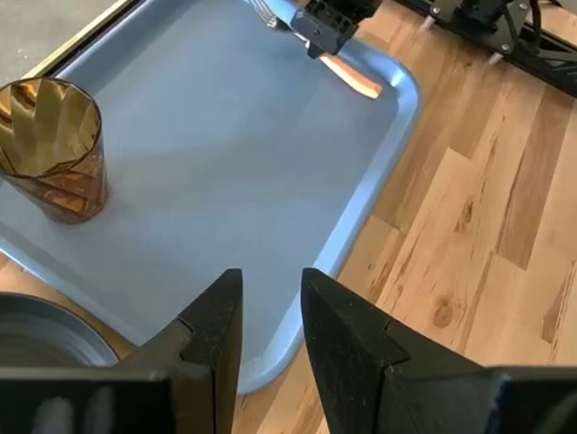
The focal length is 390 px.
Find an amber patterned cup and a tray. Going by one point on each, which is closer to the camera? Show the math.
Amber patterned cup: pixel (35, 133), depth ≈ 32.5 cm
Tray: pixel (252, 149), depth ≈ 43.8 cm
Depths: 32.5 < 43.8
Closer to the camera: amber patterned cup
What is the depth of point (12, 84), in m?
0.288
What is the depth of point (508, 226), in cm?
45.0
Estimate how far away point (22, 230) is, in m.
0.364
